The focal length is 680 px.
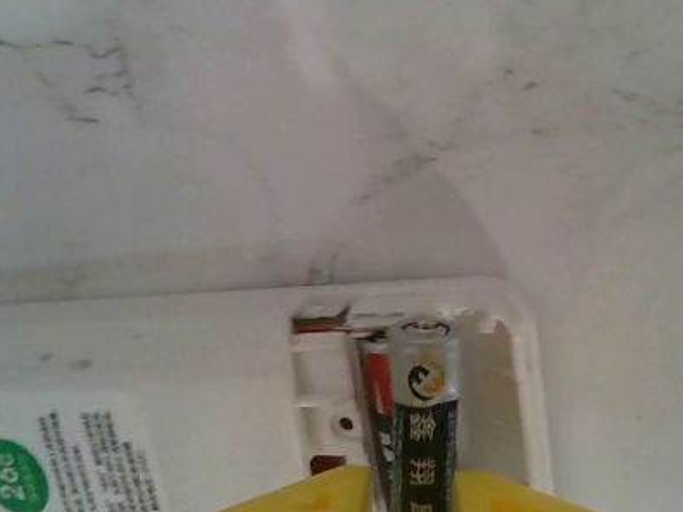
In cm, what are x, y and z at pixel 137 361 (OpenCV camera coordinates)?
(-3.2, 1.7, 11.1)

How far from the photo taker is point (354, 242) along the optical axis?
0.11 m

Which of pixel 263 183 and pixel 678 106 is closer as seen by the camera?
pixel 678 106

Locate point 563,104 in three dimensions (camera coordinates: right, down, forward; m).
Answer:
(0.032, -0.022, 0.094)

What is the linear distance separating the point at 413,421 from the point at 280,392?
21 millimetres

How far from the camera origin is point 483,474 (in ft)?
0.28

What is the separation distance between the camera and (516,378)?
0.10 meters

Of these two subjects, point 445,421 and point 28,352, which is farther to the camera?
point 28,352

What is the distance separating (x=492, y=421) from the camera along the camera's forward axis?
10.1cm

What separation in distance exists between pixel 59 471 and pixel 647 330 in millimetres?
101

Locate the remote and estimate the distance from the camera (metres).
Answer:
(116, 400), 0.114 metres

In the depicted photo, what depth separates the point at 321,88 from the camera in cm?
10.7

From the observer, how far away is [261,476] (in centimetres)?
10.8

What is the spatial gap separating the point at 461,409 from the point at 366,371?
1.7 centimetres

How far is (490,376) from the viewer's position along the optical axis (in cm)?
10.1

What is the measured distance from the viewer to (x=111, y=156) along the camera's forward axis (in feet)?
0.41

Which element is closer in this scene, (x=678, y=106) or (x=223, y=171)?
(x=678, y=106)

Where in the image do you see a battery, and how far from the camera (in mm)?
[421, 443], 96 mm
